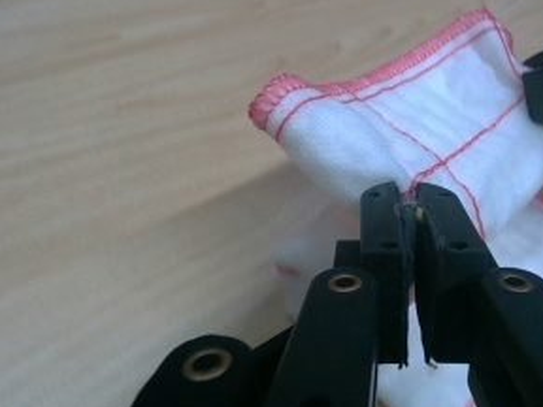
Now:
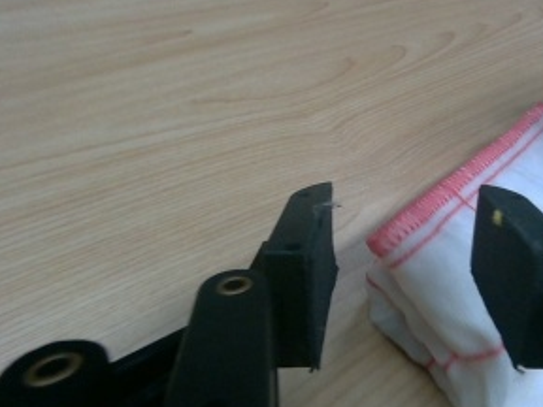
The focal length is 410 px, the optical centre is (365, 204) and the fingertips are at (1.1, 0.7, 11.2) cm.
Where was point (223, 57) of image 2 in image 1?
[151, 60]
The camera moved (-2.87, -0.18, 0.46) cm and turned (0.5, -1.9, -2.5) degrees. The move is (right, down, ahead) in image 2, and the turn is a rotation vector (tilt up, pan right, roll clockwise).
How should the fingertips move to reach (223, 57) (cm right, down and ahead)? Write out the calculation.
Same point in image 1: (151, 60)
Lens distortion: small
With the camera's turn undone = (151, 60) rotated by (-0.5, 1.9, 2.5) degrees = (175, 58)
Parallax in x = 175 - 223 = -48 px
Pixels from centre = 175 - 365 = -190 px
Depth = (focal length * move right - pixels from centre * move ahead) / parallax = (410 * (-2.87) - (-190) * 0.46) / (-48) = (-1176.7 - (-87.4)) / (-48) = -1089.3 / (-48) = 22.7 cm
Right of the camera = (x - centre x) * depth / focal length = (223 - 365) * 22.7 / 410 = -7.9 cm
Down from the camera = (y - centre y) * depth / focal length = (57 - 204) * 22.7 / 410 = -8.1 cm
Offset = (right, down, depth) - fingertips = (-7.9, -8.1, 22.7) - (1.1, 0.7, 11.2) = (-9.0, -8.8, 11.5) cm
Between the fingers? no
